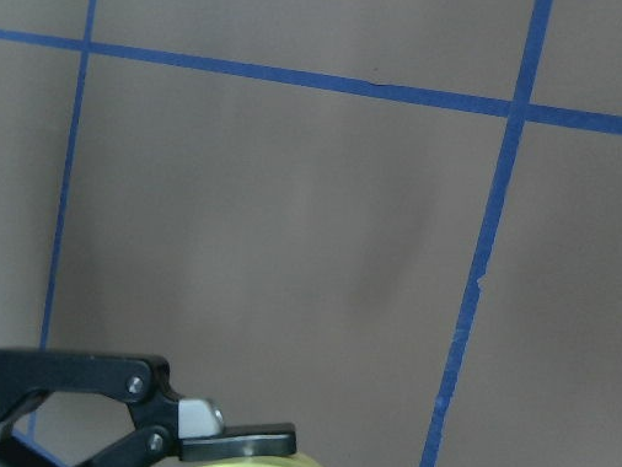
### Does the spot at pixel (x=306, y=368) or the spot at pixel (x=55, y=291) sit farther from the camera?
The spot at pixel (x=55, y=291).

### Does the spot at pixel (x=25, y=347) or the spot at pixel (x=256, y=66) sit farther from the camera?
The spot at pixel (x=25, y=347).

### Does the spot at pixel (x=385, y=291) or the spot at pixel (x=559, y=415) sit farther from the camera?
The spot at pixel (x=385, y=291).

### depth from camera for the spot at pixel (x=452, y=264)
Around 0.352 m.

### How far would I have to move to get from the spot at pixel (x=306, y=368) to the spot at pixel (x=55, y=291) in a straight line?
Around 0.293 m.

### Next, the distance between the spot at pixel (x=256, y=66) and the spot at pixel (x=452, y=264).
Around 0.210 m.

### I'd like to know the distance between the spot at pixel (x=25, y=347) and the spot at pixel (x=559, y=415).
Around 0.515 m.

